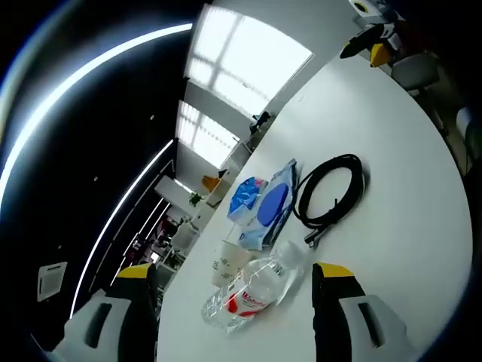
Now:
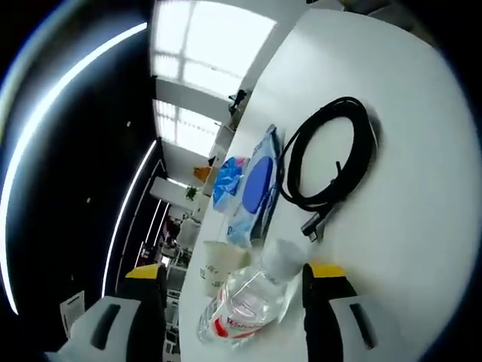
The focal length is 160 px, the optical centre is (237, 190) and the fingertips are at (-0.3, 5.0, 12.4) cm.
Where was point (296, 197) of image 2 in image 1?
[303, 217]
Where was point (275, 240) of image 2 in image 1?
[287, 241]
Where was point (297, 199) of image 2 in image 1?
[303, 218]
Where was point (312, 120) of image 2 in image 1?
[324, 166]
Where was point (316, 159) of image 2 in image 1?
[322, 194]
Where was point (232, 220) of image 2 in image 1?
[245, 228]
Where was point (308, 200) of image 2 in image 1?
[311, 220]
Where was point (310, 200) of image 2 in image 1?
[313, 220]
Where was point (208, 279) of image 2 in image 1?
[219, 270]
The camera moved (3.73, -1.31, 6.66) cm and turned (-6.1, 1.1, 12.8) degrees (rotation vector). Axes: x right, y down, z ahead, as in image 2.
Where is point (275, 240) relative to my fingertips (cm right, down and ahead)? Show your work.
In image 1: (287, 241)
Lens distortion: small
Corrected for the turn = (287, 241) rotated by (6.1, -1.1, -12.8) degrees = (290, 211)
Shift in y = 211 - 240 = -29 px
Pixels from centre = 211 - 190 = 21 px
Depth = (focal length · move down - pixels from centre · move ahead) / shift = (160 · (-1.31) - 21 · 6.66) / (-29) = (-209.6 - 139.86) / (-29) = -349.46 / (-29) = 12.1 cm
Right of the camera ≈ 3.1 cm
Down from the camera ≈ 3.9 cm
Offset = (right, down, depth) - fingertips = (3.1, 3.9, 12.1) - (-0.3, 5.0, 12.4) = (3.4, -1.1, -0.3) cm
Is that point where the fingertips would close? maybe
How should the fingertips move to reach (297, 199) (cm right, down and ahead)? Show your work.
In image 1: (303, 218)
Lens distortion: too large to triangulate
Estimated depth ≈ 15.8 cm
Right of the camera ≈ 6.2 cm
Down from the camera ≈ 0.9 cm
Offset = (right, down, depth) - fingertips = (6.2, 0.9, 15.8) - (-0.3, 5.0, 12.4) = (6.5, -4.1, 3.4) cm
Is that point where the fingertips would close? no
